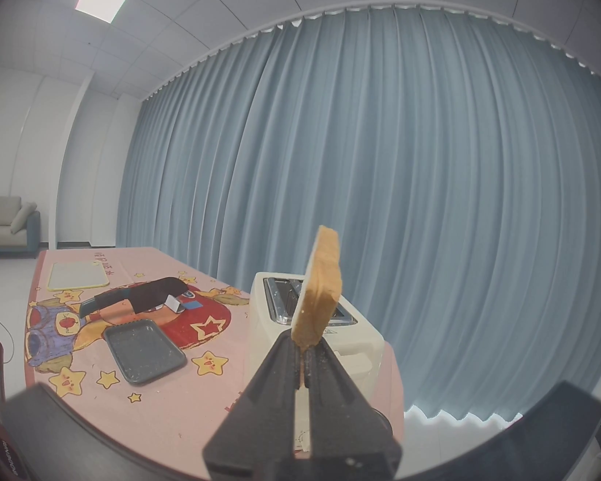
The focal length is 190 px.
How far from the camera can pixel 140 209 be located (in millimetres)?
2077

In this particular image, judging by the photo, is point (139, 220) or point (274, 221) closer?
point (274, 221)

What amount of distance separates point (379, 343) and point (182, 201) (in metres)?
1.888

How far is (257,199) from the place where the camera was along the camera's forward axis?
3.880 ft

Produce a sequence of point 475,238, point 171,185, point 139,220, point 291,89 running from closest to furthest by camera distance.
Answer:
point 475,238 < point 291,89 < point 171,185 < point 139,220

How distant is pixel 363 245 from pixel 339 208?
22.7 cm

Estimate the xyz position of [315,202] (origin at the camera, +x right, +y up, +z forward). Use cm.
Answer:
(7.9, 20.2, 100.5)

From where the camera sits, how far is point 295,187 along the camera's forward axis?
107.1cm

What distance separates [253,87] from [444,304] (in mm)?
1909

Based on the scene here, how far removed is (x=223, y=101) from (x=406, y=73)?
1453 millimetres

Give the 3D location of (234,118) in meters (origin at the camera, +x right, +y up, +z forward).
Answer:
(-0.519, 0.957, 1.284)

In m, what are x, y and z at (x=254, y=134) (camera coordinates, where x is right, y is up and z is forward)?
(-0.319, 0.729, 1.186)

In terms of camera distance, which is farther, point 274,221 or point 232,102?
point 232,102

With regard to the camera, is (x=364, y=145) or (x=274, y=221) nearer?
(x=364, y=145)

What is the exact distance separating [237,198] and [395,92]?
1.182 metres

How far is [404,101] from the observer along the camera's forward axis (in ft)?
2.614

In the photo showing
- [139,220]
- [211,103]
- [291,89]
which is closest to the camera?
[291,89]

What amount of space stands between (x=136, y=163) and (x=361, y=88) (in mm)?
3183

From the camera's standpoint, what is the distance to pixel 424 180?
806 mm

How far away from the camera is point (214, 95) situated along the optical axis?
4.690ft

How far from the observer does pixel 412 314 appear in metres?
0.831

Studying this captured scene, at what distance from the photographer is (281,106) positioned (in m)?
1.110

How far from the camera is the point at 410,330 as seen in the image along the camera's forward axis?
2.747 ft
